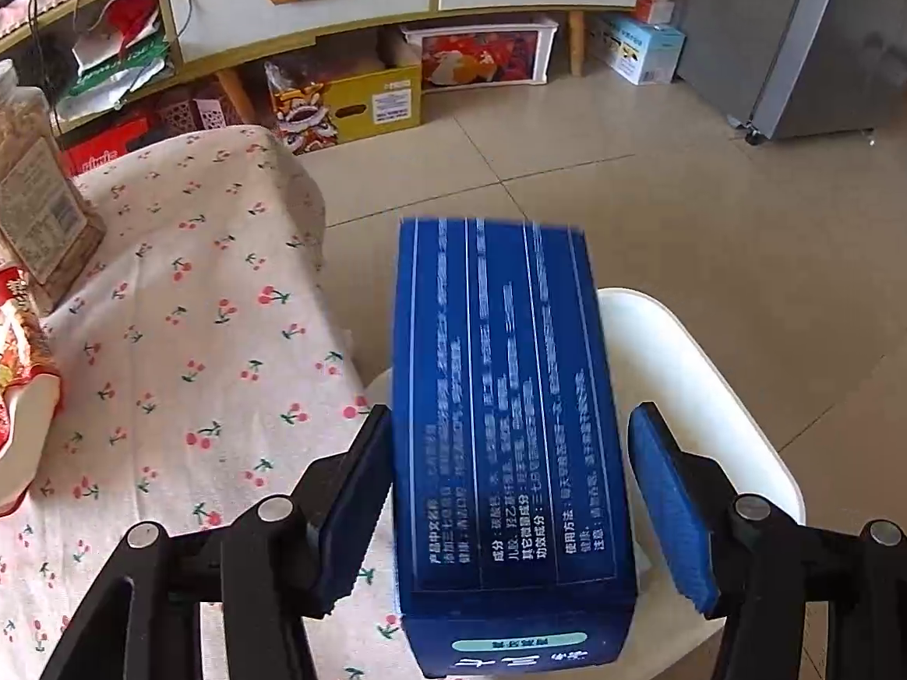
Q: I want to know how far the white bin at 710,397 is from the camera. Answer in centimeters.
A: Close to 29.6 cm.
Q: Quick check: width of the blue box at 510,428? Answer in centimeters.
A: About 5.0 cm across.
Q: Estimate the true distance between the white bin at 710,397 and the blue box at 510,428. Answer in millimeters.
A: They're about 236 mm apart.
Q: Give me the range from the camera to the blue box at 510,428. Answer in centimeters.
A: 10.4 cm or so.
